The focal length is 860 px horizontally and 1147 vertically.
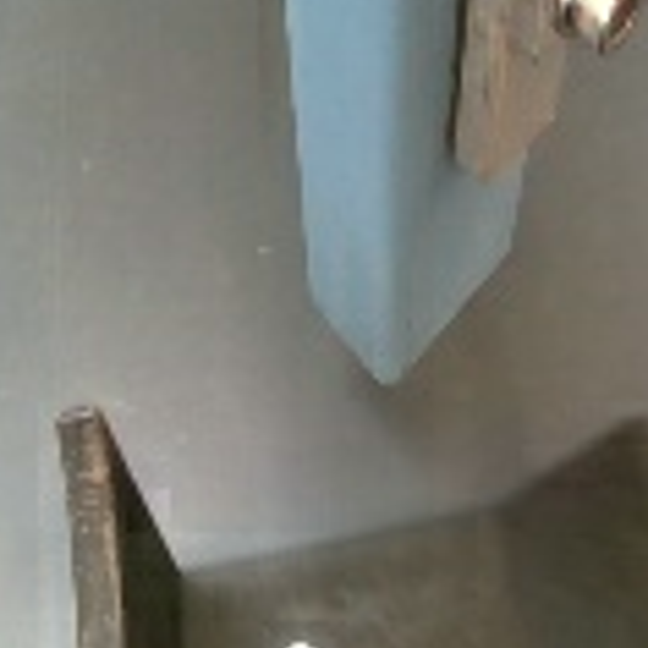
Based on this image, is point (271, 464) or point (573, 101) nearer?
point (271, 464)

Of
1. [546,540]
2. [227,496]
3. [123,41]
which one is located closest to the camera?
[546,540]

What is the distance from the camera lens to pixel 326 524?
0.202 meters

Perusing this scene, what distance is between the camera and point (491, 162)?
136 mm

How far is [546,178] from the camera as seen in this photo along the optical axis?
0.233 meters

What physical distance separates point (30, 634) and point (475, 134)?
5.16 inches

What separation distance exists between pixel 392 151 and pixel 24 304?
0.127m

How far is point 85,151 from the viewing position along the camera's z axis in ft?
0.791

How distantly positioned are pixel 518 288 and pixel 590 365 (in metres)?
0.023

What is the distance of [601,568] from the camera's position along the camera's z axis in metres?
0.170

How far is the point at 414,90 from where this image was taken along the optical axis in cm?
12.6

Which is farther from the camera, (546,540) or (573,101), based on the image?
(573,101)

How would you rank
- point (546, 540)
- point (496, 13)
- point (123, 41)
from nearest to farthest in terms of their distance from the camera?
1. point (496, 13)
2. point (546, 540)
3. point (123, 41)

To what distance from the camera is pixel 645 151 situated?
0.236 metres

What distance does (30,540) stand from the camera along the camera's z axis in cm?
20.4

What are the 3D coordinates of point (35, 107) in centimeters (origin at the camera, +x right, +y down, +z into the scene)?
(-8.2, -4.7, 24.7)

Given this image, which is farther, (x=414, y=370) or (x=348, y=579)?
(x=414, y=370)

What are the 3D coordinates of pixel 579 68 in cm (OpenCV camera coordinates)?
(7.5, -5.7, 24.6)

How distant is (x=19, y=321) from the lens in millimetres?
223

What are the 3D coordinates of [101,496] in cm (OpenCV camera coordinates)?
(-3.3, 1.9, 13.4)

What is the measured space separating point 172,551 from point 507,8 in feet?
0.422

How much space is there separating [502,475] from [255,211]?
0.083 meters
